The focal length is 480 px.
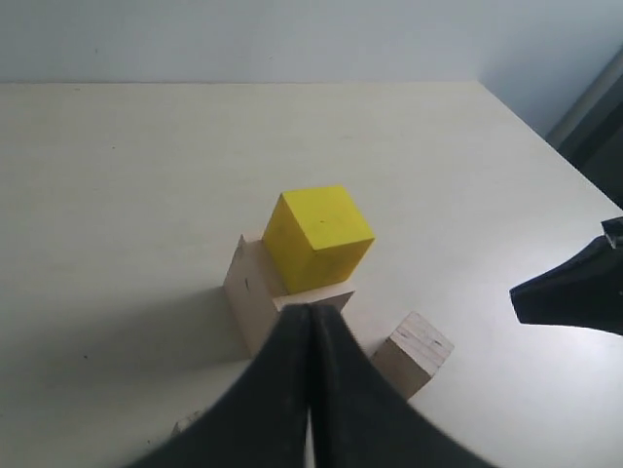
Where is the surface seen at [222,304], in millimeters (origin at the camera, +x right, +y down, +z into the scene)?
(-82, 87, 452)

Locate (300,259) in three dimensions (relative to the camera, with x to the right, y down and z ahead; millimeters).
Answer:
(-7, 36, 360)

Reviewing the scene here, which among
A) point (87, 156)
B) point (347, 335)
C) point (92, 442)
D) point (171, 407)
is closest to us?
point (347, 335)

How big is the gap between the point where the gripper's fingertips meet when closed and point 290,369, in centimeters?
3.5

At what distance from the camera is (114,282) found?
17.01 inches

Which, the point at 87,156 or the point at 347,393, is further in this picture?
the point at 87,156

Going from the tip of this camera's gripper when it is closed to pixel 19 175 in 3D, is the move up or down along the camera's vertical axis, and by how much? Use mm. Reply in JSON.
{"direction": "up", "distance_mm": 68}

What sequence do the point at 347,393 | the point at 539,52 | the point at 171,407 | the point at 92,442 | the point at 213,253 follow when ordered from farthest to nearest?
the point at 539,52, the point at 213,253, the point at 171,407, the point at 92,442, the point at 347,393

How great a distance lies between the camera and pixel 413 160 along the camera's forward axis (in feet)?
2.44

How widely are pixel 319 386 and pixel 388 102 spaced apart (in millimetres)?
802

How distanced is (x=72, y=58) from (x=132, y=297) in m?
0.33

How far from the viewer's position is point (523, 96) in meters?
1.21

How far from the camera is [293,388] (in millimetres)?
79

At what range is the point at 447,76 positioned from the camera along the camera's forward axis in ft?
3.23

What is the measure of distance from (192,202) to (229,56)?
265 millimetres

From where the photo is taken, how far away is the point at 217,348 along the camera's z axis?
1.377ft

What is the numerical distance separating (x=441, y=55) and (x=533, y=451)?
27.81 inches

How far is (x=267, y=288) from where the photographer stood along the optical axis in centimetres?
38.0

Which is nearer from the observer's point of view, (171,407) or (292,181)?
(171,407)

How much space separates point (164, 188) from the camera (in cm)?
53.0

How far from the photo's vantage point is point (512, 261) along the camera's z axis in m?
0.65

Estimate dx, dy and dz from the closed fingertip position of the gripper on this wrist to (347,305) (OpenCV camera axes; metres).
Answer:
(0.037, 0.066, 0.381)

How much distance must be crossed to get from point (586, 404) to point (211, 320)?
407 millimetres

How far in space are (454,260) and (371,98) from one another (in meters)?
0.35

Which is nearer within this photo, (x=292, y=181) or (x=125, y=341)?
(x=125, y=341)

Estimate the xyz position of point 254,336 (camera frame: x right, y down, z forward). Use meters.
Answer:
(-0.048, 0.108, 0.414)

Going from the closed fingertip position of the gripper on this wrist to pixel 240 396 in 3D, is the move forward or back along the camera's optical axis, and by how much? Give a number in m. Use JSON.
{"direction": "back", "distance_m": 0.044}
